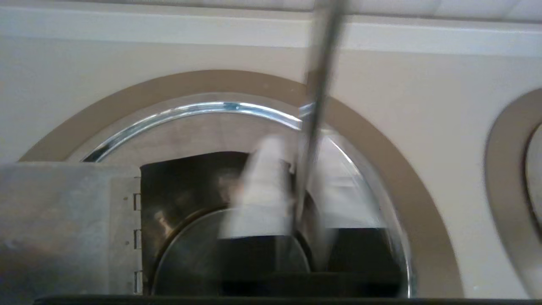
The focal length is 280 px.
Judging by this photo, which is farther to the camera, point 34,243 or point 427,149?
point 427,149

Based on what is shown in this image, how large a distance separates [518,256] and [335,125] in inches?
5.93

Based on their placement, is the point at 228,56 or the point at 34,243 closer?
the point at 34,243

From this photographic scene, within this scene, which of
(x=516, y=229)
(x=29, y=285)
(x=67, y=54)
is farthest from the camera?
(x=67, y=54)

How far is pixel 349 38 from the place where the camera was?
26.4 centimetres

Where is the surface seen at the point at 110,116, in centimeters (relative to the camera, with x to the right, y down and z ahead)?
(-12.7, -3.1, 21.4)

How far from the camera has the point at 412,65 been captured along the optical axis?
264 mm

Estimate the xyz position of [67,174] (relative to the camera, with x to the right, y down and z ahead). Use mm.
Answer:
(-128, 12, 171)

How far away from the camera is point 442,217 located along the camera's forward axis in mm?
191

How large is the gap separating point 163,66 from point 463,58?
29.2cm

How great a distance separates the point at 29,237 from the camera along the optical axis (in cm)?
15.2

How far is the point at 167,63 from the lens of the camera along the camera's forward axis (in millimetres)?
247

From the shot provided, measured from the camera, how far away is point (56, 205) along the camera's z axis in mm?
162

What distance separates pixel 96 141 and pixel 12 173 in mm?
52

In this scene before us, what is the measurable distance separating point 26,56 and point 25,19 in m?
0.034

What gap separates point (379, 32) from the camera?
26.1 cm

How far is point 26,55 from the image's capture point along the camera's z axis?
0.241 meters

